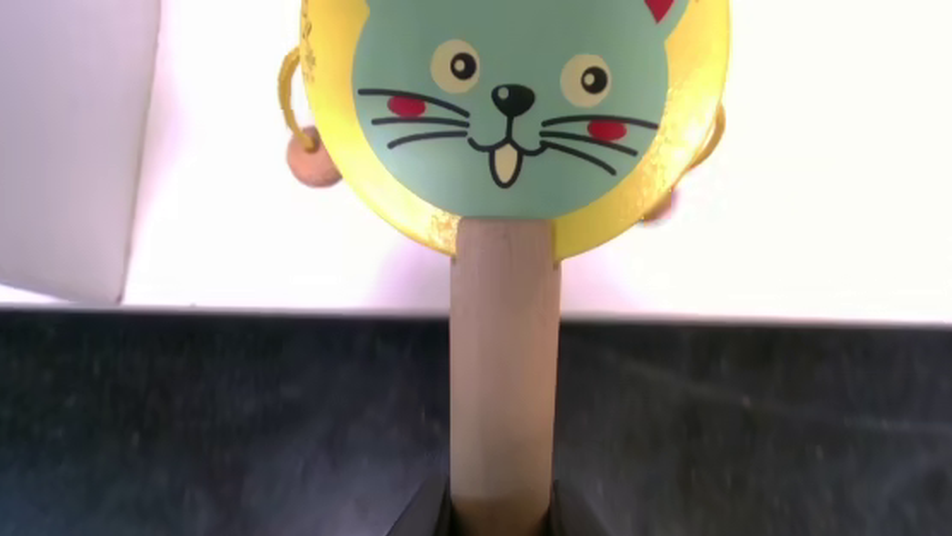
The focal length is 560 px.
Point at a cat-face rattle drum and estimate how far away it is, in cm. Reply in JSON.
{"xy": [507, 100], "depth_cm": 7.1}
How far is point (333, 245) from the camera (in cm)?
17.7
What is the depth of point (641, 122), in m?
0.07
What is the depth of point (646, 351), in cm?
18.8
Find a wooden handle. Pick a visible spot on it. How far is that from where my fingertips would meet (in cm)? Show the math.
Where the fingertips would meet: at (509, 480), depth ~ 9.8 cm
Wooden handle: at (505, 370), depth ~ 7.8 cm
Ahead = object depth - fingertip depth = 7.8 - 9.8 = -2.0 cm
Right of the fingertips ~ -0.1 cm
Down from the fingertips ~ -2.1 cm
Straight-line distance = sqrt(ahead**2 + right**2 + down**2) = sqrt((-2.0)**2 + (-0.1)**2 + (-2.1)**2) = 2.9 cm
